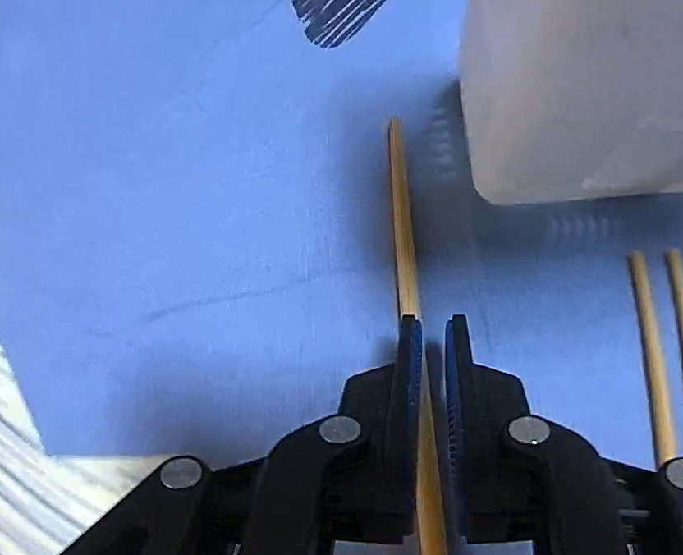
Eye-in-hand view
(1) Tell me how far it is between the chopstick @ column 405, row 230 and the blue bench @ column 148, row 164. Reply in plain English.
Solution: The distance is about 9.2 centimetres.
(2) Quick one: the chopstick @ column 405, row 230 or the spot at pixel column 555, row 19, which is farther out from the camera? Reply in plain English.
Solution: the chopstick @ column 405, row 230
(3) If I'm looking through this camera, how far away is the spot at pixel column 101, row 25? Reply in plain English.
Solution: Around 18.5 centimetres.
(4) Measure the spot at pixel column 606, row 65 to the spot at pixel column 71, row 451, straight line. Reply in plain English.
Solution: About 18.6 centimetres, straight-line.
